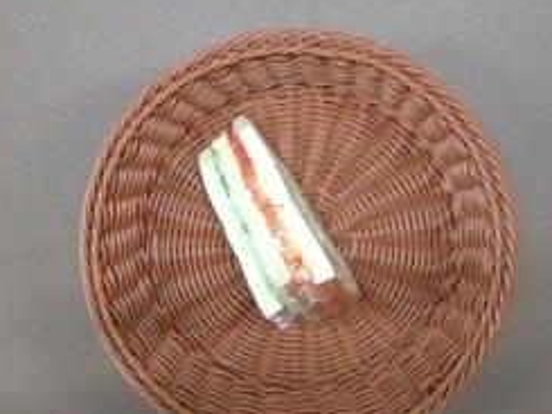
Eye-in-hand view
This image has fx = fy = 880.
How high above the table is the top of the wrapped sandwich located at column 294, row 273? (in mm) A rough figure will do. about 107mm
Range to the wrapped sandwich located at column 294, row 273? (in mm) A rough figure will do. about 536mm
